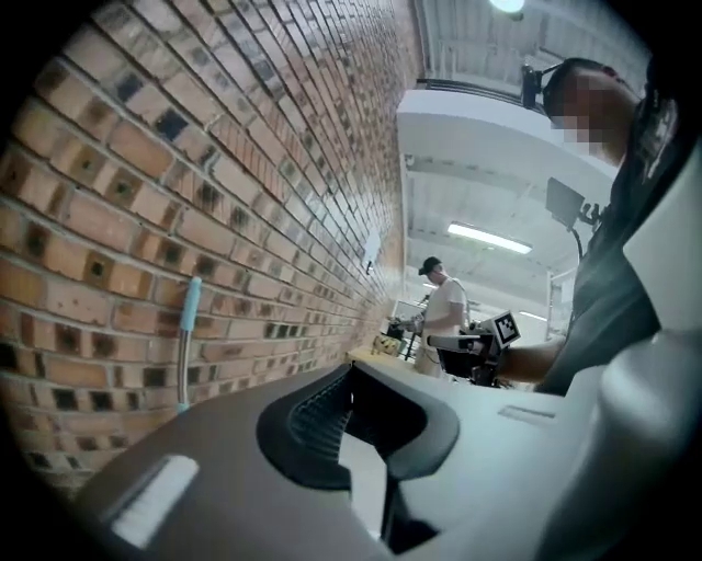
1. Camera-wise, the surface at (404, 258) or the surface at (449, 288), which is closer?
surface at (449, 288)
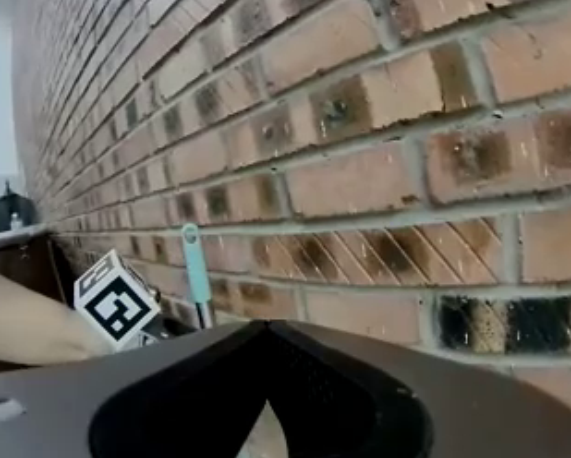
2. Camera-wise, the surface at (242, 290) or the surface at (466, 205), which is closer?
surface at (466, 205)
